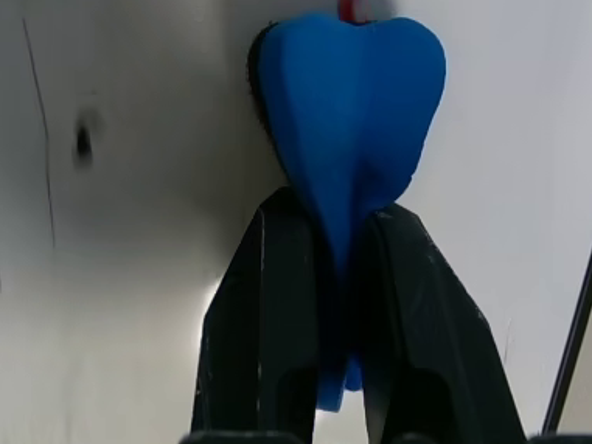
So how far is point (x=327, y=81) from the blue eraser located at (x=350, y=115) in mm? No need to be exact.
8 millimetres
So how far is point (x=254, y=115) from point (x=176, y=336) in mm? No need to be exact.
58 millimetres
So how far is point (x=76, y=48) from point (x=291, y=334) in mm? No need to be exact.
70 millimetres
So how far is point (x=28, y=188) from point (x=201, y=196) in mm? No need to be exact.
37 millimetres
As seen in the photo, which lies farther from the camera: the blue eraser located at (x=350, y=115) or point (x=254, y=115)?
Point (x=254, y=115)
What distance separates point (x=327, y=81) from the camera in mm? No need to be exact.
109 millimetres
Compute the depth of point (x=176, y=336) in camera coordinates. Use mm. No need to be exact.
154 millimetres
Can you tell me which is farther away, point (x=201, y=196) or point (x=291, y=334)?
Point (x=201, y=196)
